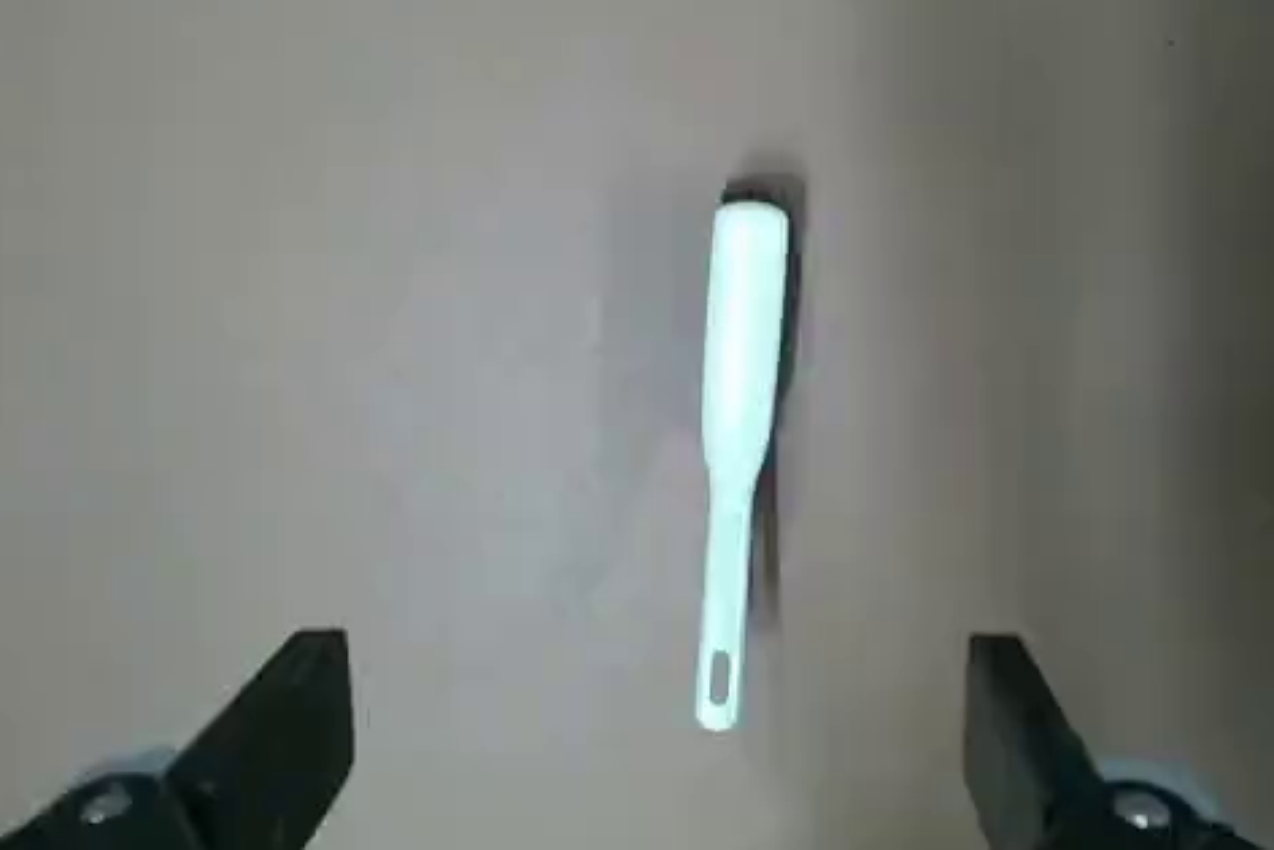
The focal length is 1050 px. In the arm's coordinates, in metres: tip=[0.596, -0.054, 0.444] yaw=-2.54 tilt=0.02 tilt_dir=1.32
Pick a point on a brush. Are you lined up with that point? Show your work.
Brush: at (735, 460)
Going straight down, the gripper lands at: (728, 302)
Error right in the image ~ 0.003 m
Error up in the image ~ -0.084 m
Image right, in the arm's axes = (cos(yaw), sin(yaw)) = (cos(-2.54), sin(-2.54)) = (-0.824, -0.566)
Image up, in the arm's axes = (-sin(yaw), cos(yaw)) = (0.566, -0.824)
Move = error right * image right + error up * image up = 0.003 * (-0.824, -0.566) + (-0.084) * (0.566, -0.824) = (-0.050, 0.068) m
New position = tip + move = (0.596, -0.054) + (-0.050, 0.068) = (0.546, 0.014) m
Distance to move = sqrt((-0.050)**2 + 0.068**2) = 0.084 m
Lined up (within 0.02 m)? 0.084 >= 0.02, so no
